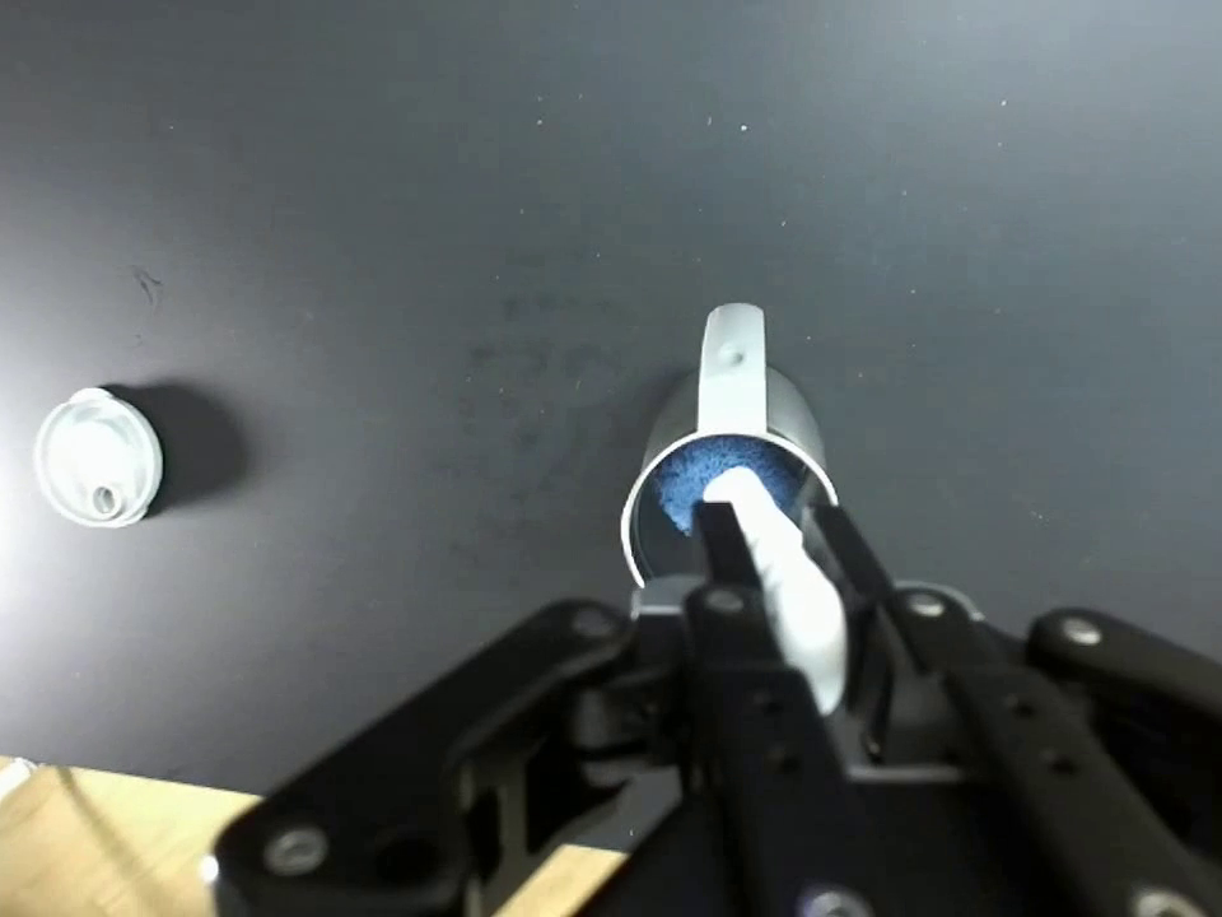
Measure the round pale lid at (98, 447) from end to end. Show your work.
Physical size ≈ 9.4 cm
Endpoints: (98, 387), (98, 527)
Size in the image = 527 - 387 = 140 px
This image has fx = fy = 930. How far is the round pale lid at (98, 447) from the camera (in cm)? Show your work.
Distance from the camera = focal length × physical size / size in the image = 930 × 9.4 / 140 = 62.4 cm
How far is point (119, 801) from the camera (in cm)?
159.8
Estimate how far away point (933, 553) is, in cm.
58.1
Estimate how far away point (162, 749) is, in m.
0.68
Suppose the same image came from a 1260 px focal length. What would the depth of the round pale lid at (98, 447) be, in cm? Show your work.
Distance from the camera = focal length × physical size / size in the image = 1260 × 9.4 / 140 = 84.6 cm
